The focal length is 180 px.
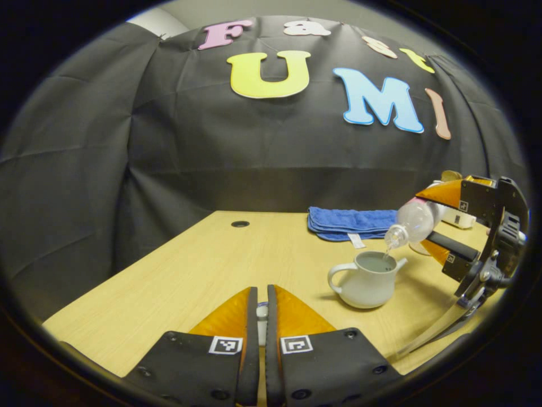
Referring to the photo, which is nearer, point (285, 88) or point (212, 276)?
point (212, 276)

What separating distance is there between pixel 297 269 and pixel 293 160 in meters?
0.449

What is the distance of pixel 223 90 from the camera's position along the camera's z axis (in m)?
0.563

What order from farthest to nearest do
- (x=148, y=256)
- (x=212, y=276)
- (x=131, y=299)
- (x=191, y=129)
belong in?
(x=191, y=129)
(x=148, y=256)
(x=212, y=276)
(x=131, y=299)

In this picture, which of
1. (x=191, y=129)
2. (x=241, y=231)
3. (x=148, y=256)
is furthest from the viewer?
(x=191, y=129)

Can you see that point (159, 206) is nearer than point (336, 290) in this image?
No

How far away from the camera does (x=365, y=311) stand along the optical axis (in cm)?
17.6

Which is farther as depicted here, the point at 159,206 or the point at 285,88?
the point at 159,206

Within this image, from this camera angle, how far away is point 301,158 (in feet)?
2.052

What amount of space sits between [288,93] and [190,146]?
0.443m

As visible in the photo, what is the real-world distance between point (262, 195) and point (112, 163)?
2.242 ft

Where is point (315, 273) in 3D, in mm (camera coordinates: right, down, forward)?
(81, 139, 291)

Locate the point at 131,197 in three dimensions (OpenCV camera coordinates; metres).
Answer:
(-0.659, -0.039, 0.676)

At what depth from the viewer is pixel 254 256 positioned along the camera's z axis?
0.360m

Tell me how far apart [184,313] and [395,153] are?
2.719 feet

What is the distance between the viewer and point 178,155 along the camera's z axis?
639mm

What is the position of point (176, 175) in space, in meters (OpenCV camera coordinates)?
(-0.389, -0.135, 0.668)

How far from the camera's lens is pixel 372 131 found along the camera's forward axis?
572 mm

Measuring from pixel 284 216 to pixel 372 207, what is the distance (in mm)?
366

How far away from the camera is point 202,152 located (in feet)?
2.082

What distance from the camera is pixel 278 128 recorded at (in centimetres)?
60.5

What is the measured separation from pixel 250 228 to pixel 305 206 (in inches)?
9.92

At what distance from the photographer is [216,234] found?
0.481 metres
